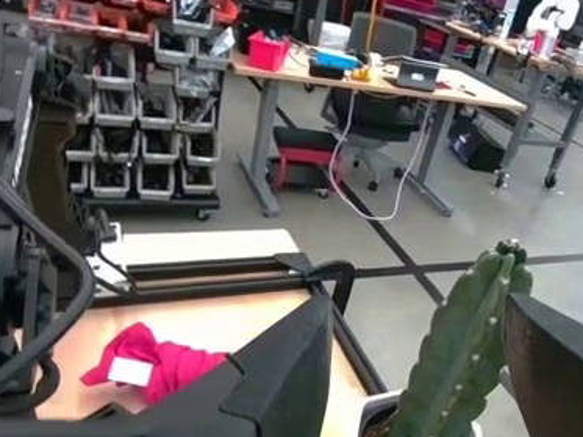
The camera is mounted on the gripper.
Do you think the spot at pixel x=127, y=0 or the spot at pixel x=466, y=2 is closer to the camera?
the spot at pixel x=127, y=0
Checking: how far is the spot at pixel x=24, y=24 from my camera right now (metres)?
2.04 m
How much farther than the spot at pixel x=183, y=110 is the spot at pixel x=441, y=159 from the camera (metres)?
1.59 m
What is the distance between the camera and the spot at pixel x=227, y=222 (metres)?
2.59 m
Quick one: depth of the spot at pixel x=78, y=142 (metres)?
2.24 m
